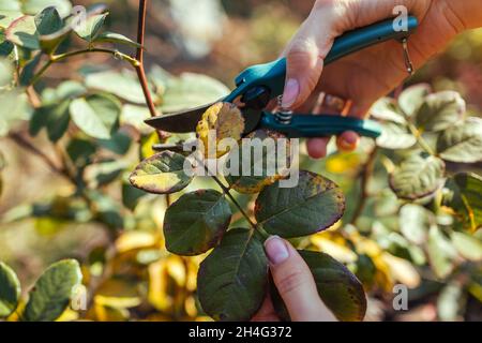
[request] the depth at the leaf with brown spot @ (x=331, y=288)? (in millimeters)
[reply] The camera is 534 millimeters from the leaf with brown spot @ (x=331, y=288).
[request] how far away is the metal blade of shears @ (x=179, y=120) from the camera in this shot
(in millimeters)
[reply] It's roughly 576 millimeters from the lens.
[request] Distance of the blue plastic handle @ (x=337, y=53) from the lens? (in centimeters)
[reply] 61.7 centimeters or so.
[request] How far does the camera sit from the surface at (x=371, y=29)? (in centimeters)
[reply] I'd say 61.7 centimeters.
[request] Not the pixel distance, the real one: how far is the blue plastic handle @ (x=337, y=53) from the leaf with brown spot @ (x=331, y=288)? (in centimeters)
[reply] roughly 18.2 centimeters
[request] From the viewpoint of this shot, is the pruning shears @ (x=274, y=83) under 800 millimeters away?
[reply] yes
